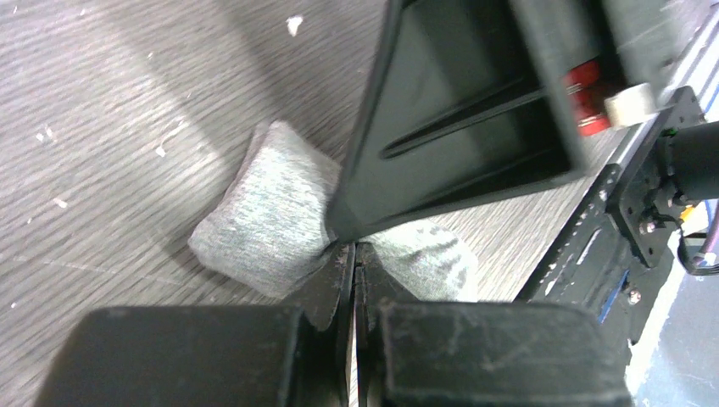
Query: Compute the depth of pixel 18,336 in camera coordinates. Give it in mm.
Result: The depth is 110 millimeters.
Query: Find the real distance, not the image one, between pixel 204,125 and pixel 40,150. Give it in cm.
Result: About 5.2 centimeters.
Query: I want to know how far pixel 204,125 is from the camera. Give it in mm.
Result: 143 millimeters, roughly.
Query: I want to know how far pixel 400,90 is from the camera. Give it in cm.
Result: Depth: 10.2 centimeters.
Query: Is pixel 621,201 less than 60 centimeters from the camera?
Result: Yes.
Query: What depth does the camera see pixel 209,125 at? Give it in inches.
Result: It's about 5.7 inches away.
